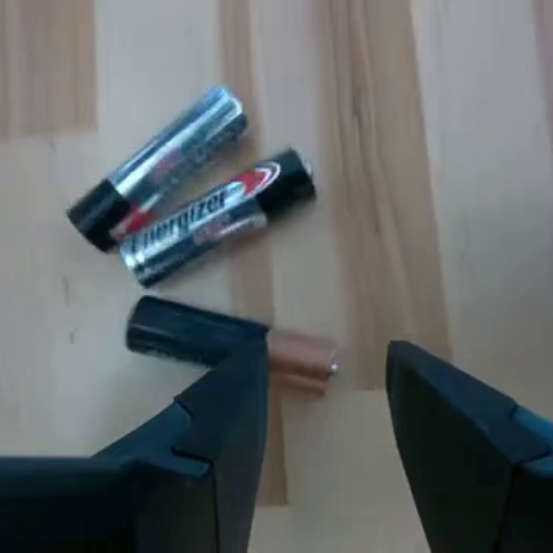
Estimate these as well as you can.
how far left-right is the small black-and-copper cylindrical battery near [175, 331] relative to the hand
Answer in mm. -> 35 to the left
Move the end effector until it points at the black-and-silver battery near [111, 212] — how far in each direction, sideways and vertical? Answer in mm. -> 51 to the left, 31 up
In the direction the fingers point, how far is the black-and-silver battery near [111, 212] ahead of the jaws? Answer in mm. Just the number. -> 19
